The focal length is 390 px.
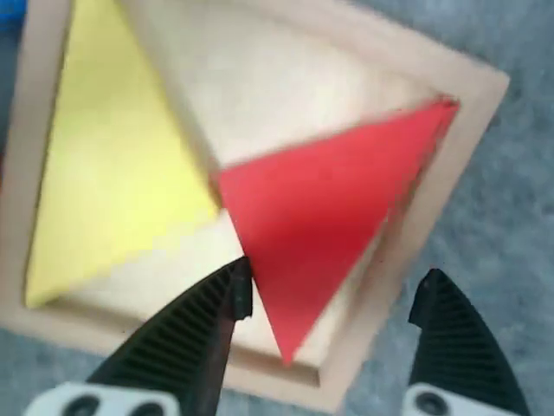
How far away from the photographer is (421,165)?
0.385 ft

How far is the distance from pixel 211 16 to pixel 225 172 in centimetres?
4.2

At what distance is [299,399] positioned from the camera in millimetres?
144

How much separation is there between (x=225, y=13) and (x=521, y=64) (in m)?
0.086

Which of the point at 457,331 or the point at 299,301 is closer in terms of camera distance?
the point at 457,331

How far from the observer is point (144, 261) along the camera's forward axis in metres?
0.129

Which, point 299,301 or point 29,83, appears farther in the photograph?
point 299,301

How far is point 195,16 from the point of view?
10.6cm

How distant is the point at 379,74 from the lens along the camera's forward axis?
0.112 m

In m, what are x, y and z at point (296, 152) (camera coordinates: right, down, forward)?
(0.003, -0.017, 0.116)

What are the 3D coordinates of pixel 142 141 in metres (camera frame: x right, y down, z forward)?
(-0.040, -0.018, 0.108)

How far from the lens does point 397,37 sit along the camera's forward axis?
104 mm

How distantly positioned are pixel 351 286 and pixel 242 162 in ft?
0.185

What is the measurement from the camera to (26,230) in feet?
0.378

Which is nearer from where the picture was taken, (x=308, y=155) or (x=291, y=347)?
(x=308, y=155)

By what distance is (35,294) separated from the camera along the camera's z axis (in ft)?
0.402

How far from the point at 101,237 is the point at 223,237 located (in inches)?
1.42

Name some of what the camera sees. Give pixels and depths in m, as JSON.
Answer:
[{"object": "red triangle", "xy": [329, 217], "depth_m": 0.122}]
